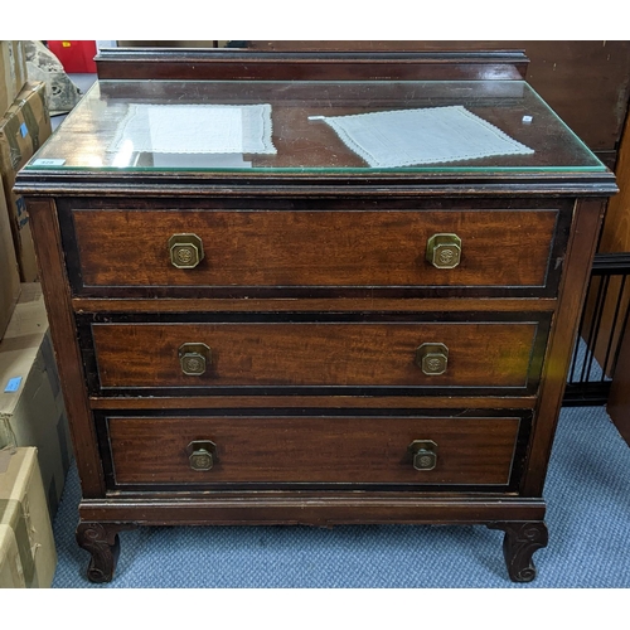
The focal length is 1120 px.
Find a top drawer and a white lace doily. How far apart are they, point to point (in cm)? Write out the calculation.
Top drawer: at (314, 251), depth ≈ 169.4 cm
White lace doily: at (422, 136), depth ≈ 174.3 cm
Gap across the image ≈ 24.8 cm
Depth gap = 174.3 - 169.4 = 4.9 cm
Total distance = √(gap across the image² + depth gap²) = √(24.8² + 4.9²) = 25.3 cm
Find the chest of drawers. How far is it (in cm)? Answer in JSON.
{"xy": [314, 296], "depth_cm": 173.1}
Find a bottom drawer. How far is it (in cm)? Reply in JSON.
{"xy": [313, 451], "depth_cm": 190.3}
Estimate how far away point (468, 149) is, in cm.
169.8
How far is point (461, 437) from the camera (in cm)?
188.1
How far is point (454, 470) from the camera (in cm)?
191.7
